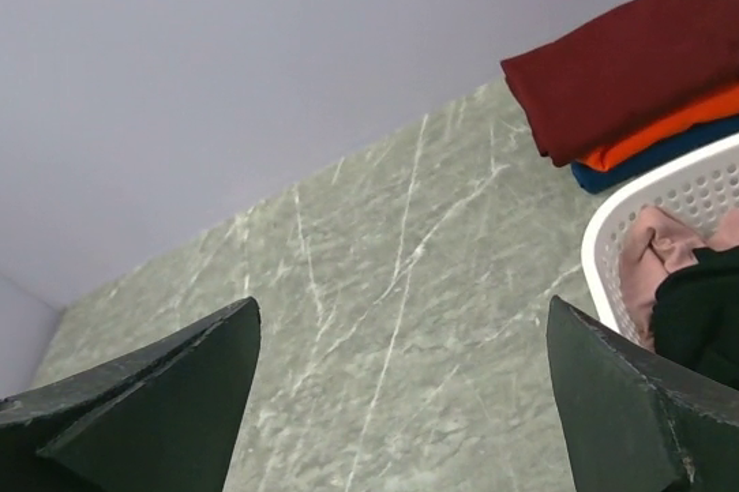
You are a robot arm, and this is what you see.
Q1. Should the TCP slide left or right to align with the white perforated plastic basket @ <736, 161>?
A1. Right, judging by the image.

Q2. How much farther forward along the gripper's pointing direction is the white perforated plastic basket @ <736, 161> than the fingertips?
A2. It's 23.3 centimetres.

